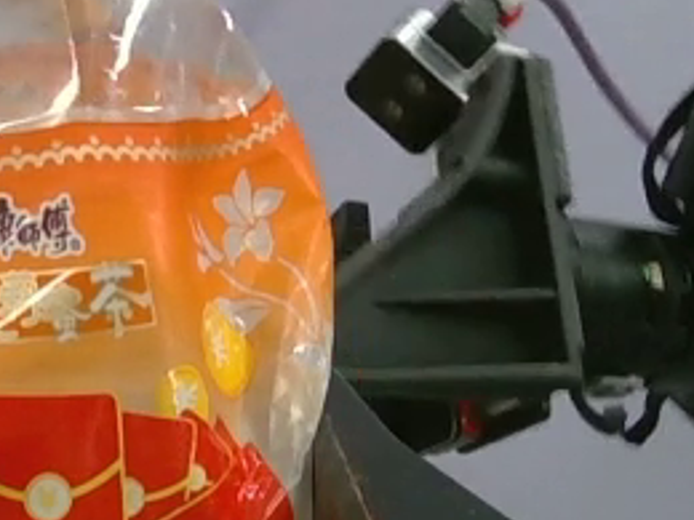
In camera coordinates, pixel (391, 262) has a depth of 28 cm.
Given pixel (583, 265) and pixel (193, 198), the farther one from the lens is pixel (583, 265).
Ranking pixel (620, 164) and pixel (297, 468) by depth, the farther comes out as pixel (620, 164).
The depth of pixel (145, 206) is 11 cm.
